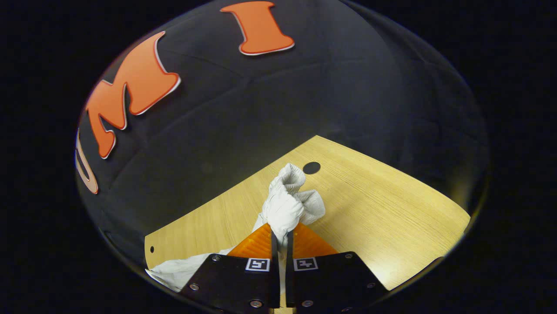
(1) Depth to the spot at (x=249, y=253), please. [centimetres]
Solution: Approximately 7.5cm.
(2) Tell me how far into the scene the spot at (x=304, y=80) sits, measured from the camera. [centimetres]
Solution: It's about 39.5cm away.
(3) Estimate how far from the lens the spot at (x=293, y=119) is. [centimetres]
Solution: I'd estimate 48.0cm.
(4) distance camera the spot at (x=200, y=150)
[centimetres]
Solution: The spot at (x=200, y=150) sits about 39.4cm away.
(5) Find the distance between the spot at (x=230, y=138) and the camera. [centimetres]
Solution: 41.8cm, roughly.
(6) Can you see whether the spot at (x=384, y=175) or the spot at (x=362, y=139) is farther from the camera?
Solution: The spot at (x=362, y=139) is deeper.
(7) If you measured straight from the spot at (x=384, y=175) to the spot at (x=200, y=150) with a ruler, what would you get (centimetres)?
Solution: Roughly 51.9cm.
